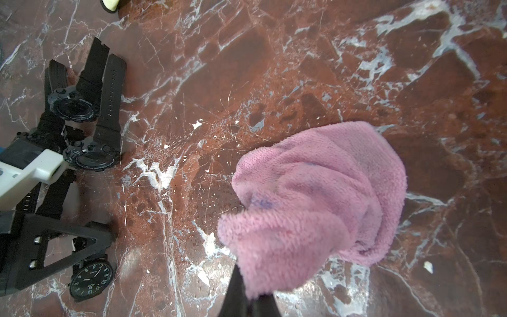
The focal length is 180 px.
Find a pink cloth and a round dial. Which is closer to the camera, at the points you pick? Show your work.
Pink cloth: at (333, 165), depth ≈ 14.5 cm
Round dial: at (92, 279), depth ≈ 21.6 cm
Depths: 14.5 < 21.6
Answer: pink cloth
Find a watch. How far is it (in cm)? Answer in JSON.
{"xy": [74, 101], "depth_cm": 24.2}
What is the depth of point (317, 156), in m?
0.151
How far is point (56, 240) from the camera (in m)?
0.279
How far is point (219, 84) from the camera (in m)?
0.211
